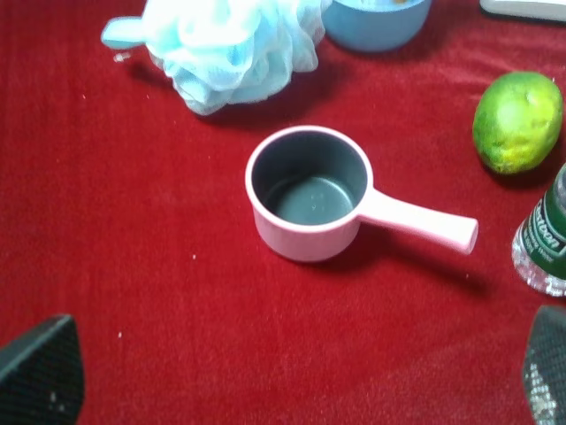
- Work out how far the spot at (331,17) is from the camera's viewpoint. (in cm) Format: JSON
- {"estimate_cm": 47.8}
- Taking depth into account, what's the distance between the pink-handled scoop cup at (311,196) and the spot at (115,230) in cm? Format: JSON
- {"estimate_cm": 15.2}
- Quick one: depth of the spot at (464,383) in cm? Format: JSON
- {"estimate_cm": 35.0}
